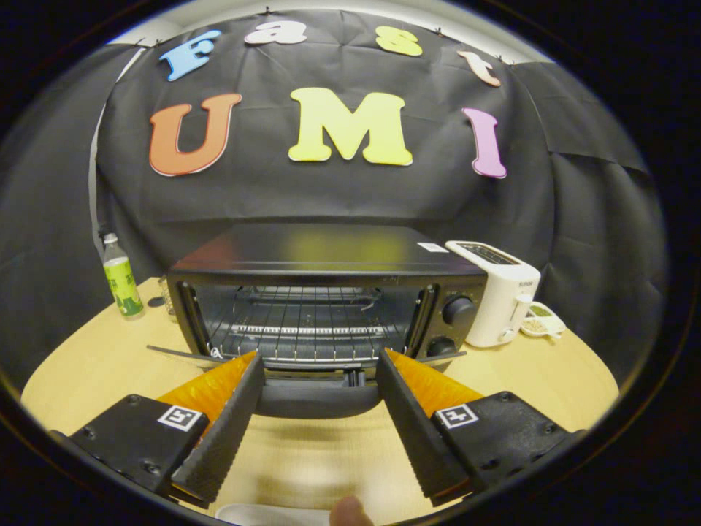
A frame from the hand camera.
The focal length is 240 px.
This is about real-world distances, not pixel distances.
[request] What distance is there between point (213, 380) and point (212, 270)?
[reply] 120 mm
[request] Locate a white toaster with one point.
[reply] (499, 292)
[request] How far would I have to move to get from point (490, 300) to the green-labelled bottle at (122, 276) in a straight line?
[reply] 651 mm
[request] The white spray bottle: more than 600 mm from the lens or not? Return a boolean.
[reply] There isn't a white spray bottle in this view.
